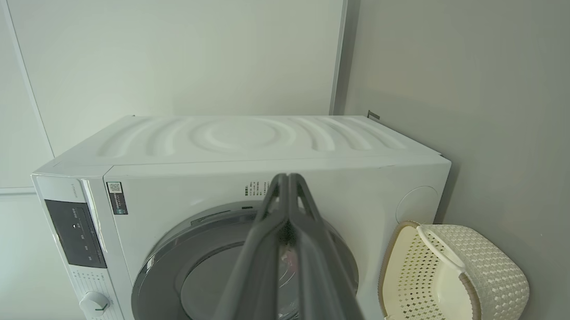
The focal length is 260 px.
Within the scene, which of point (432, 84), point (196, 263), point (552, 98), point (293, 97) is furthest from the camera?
point (293, 97)

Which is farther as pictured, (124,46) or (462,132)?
(124,46)

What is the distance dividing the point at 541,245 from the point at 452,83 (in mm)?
361

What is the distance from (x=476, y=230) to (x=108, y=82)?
119.7 cm

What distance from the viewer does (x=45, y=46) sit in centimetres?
83.9

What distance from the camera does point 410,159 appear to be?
555 millimetres

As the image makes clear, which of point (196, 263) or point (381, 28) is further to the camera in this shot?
point (381, 28)

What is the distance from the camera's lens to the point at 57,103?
0.913 m

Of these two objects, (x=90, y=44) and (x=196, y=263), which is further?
(x=90, y=44)

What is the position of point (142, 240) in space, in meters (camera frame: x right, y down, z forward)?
(-0.269, 0.151, 0.457)

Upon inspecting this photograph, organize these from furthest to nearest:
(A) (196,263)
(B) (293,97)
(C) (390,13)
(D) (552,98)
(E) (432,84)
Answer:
(B) (293,97), (C) (390,13), (E) (432,84), (A) (196,263), (D) (552,98)

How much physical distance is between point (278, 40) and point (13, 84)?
95.0cm

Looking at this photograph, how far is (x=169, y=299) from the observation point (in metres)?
0.510

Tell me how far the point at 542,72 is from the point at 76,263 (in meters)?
0.869

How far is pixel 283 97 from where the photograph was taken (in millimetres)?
1054

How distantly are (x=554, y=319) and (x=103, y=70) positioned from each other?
132.6 cm

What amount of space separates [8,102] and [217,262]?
1012 mm

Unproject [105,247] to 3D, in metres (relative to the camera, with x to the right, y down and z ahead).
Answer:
(-0.334, 0.163, 0.445)

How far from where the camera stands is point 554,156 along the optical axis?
1.230 feet

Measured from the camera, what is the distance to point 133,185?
42.1 cm

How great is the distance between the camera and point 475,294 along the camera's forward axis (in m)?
0.364

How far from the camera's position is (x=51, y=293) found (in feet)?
3.819

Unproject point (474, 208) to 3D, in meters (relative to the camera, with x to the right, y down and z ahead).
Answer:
(0.386, 0.099, 0.510)
